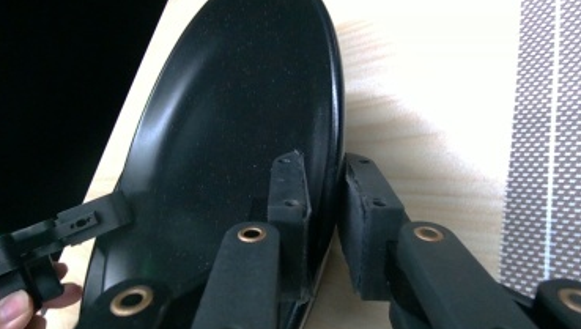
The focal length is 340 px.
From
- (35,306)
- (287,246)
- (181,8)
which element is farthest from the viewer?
(181,8)

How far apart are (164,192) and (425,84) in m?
0.17

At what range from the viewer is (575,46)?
122mm

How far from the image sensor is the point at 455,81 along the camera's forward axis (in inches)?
5.88

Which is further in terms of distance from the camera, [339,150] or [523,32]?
[523,32]

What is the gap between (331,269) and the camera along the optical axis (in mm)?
159

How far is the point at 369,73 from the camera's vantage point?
7.26 inches

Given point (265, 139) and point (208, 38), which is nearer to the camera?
point (265, 139)

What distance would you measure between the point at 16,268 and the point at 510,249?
24.2cm

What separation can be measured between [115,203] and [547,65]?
0.24 m

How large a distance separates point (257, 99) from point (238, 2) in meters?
0.06

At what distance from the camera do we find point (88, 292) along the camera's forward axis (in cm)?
23.0

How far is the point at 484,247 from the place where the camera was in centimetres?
12.0

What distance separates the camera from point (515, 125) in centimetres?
12.7

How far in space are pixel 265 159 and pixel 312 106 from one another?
44 mm

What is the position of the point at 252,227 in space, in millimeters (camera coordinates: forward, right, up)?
(75, -8, -14)

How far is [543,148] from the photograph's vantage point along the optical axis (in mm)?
118

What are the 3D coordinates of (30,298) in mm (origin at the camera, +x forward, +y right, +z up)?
(200, -152, -79)

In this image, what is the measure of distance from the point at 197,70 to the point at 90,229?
125 mm

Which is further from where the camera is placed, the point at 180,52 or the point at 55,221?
the point at 180,52

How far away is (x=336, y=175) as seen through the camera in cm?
9.5

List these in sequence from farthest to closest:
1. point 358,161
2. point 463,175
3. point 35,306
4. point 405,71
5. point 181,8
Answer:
point 181,8
point 35,306
point 405,71
point 463,175
point 358,161

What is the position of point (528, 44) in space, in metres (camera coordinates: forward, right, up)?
(0.134, 0.094, 0.047)
